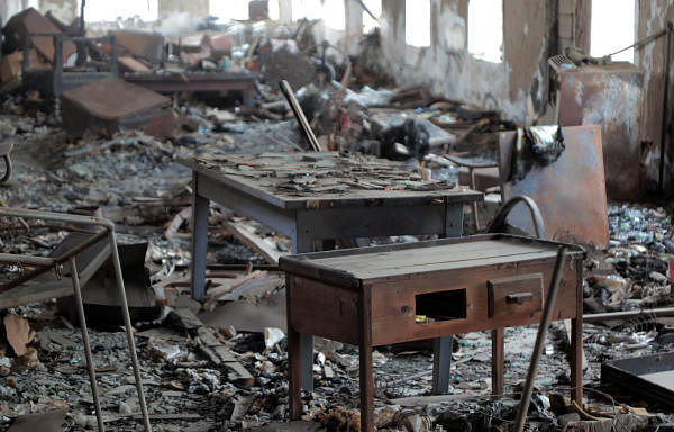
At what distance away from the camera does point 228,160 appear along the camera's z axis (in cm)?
618

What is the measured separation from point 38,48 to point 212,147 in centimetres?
725

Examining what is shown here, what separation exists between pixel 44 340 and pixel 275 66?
48.1ft

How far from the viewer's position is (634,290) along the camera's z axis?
21.5ft

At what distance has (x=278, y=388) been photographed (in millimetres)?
4707

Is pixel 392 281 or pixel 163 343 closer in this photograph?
pixel 392 281

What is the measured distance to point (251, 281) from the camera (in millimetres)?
6621

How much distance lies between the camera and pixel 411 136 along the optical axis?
12430 mm

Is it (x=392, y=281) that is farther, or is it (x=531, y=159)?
(x=531, y=159)

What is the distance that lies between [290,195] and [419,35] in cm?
1441

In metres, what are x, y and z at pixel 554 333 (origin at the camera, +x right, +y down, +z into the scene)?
(1.35, 0.73, 5.74)

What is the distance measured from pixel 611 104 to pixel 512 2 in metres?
4.50

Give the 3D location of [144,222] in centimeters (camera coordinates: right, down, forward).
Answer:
(-188, 6, 902)

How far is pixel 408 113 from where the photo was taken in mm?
15703

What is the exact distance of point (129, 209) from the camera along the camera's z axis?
949 centimetres

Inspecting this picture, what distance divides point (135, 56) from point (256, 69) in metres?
2.99

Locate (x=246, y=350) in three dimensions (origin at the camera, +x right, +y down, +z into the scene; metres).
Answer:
(-0.54, 0.80, 5.50)

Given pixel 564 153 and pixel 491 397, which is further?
pixel 564 153

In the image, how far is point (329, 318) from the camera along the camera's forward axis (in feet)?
11.5

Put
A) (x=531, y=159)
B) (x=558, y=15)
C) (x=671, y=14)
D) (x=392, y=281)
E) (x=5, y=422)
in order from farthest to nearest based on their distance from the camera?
(x=558, y=15) > (x=671, y=14) > (x=531, y=159) > (x=5, y=422) > (x=392, y=281)

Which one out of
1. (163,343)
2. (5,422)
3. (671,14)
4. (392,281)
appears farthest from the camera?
(671,14)

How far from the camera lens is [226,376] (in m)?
4.96

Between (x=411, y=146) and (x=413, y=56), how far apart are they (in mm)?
6708
